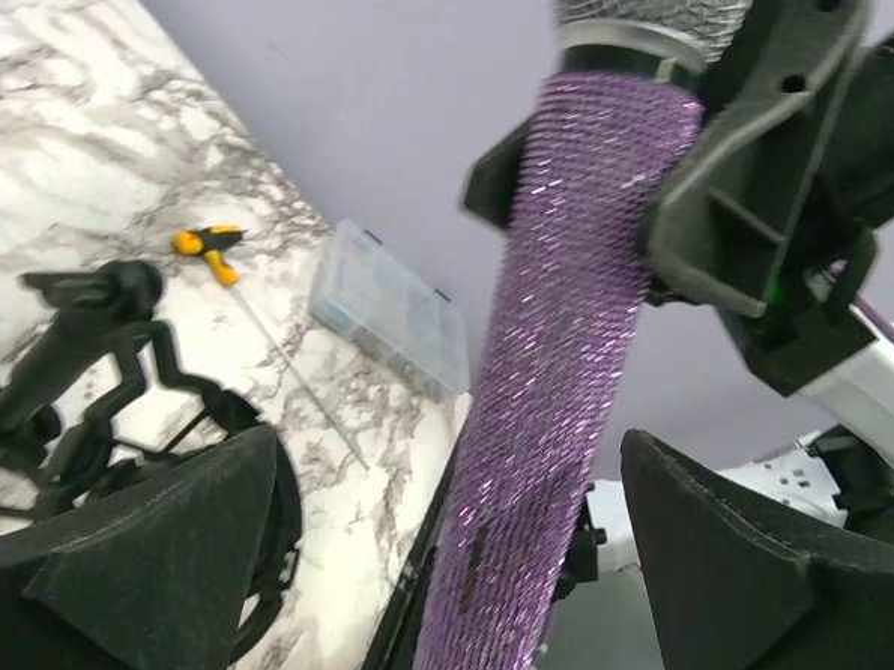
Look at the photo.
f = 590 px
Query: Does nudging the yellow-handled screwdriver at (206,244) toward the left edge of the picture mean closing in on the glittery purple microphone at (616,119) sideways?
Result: no
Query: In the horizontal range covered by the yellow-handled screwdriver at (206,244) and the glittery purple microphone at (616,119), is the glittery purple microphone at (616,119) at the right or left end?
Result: right
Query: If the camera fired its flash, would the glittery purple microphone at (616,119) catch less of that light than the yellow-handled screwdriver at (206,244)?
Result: no
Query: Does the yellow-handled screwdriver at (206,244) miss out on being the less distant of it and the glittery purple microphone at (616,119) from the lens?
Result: yes
